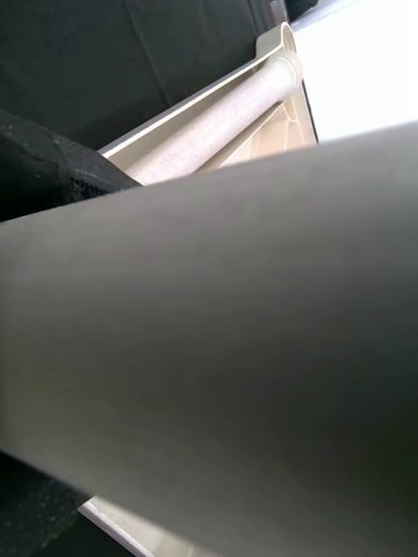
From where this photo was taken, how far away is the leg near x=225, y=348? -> Roughly 0.045 m.
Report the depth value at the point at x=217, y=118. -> 0.252 m from the camera.
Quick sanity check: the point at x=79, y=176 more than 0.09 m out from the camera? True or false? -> false
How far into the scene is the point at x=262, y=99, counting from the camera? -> 0.289 m, roughly.
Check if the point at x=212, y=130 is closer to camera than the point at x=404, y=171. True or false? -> false
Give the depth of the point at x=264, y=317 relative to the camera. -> Depth: 0.043 m.
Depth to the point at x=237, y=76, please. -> Estimated at 0.283 m.
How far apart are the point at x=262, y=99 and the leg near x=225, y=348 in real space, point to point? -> That's roughly 0.292 m.
